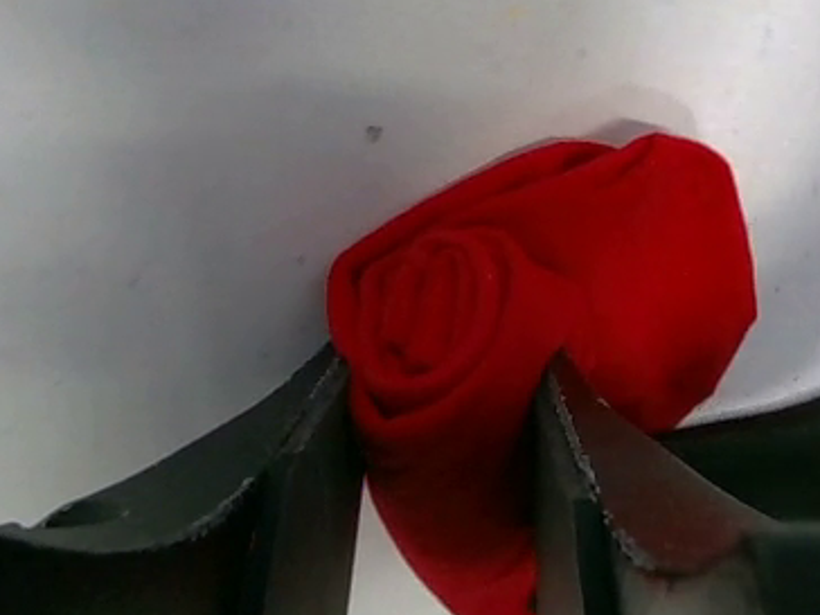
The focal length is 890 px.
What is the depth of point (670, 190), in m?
0.157
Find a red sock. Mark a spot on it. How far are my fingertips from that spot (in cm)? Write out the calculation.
Where the fingertips would meet: at (448, 354), depth ≈ 14.9 cm
Red sock: at (600, 253), depth ≈ 15.1 cm
Forward = object depth - fingertip depth = 15.1 - 14.9 = 0.2 cm
Right of the fingertips ≈ 2.6 cm
Down from the fingertips ≈ -1.7 cm
Total distance = √(forward² + right² + down²) = √(0.2² + 2.6² + (-1.7)²) = 3.1 cm
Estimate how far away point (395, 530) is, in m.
0.145
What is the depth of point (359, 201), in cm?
14.0
